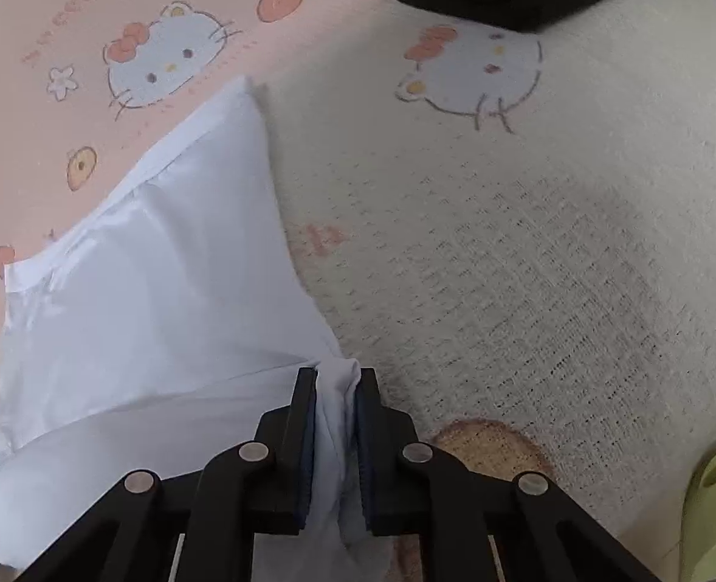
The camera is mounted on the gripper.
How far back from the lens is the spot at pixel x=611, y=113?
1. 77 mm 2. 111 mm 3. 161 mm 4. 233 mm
3
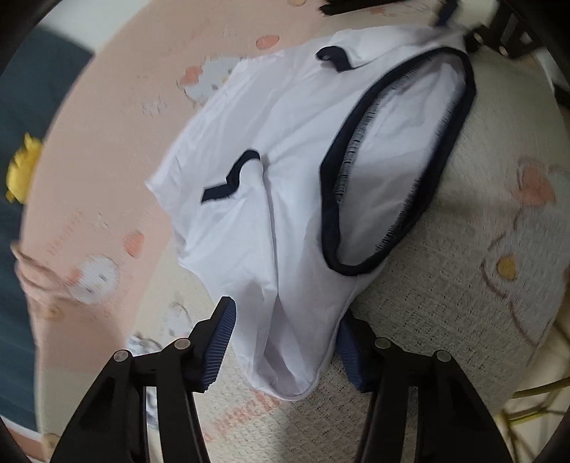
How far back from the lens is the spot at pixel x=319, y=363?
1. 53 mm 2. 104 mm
2
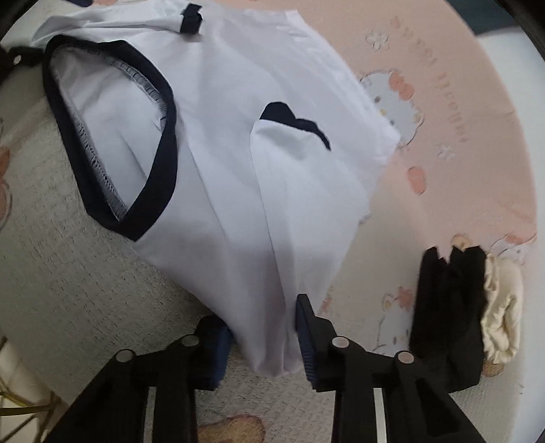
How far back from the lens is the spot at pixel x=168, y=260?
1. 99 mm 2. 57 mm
1
